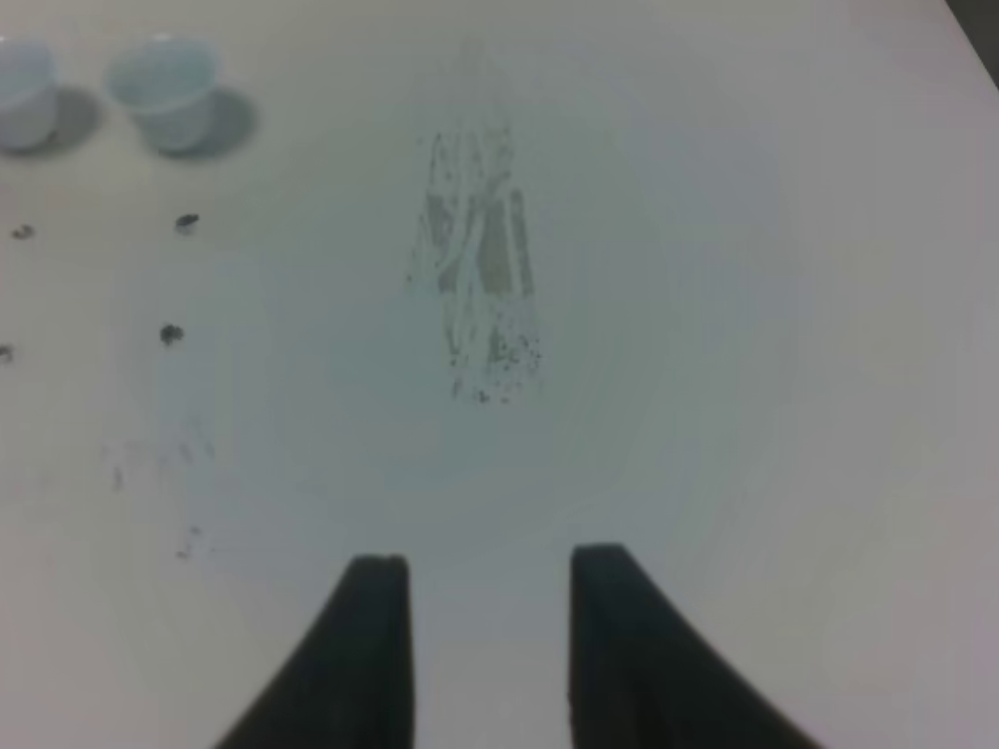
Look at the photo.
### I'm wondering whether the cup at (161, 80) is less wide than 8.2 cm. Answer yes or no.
yes

